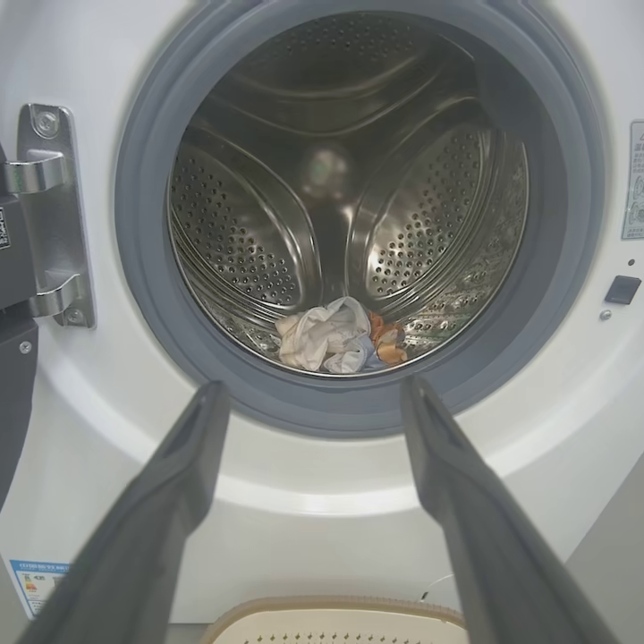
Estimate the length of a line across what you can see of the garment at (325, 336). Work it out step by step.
True span ≈ 9.2 cm
Edges: (281, 342), (367, 332)
Apparent span = √((367 - 281)² + (342 - 332)²) = 87 px
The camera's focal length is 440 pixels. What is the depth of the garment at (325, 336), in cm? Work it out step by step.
Depth = focal length · true span / apparent span = 440 · 9.2 / 87 = 46.5 cm
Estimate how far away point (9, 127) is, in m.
0.24
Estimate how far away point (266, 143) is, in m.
0.58
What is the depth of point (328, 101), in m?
0.54
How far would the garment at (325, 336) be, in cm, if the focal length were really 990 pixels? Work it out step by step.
Depth = focal length · true span / apparent span = 990 · 9.2 / 87 = 104.7 cm
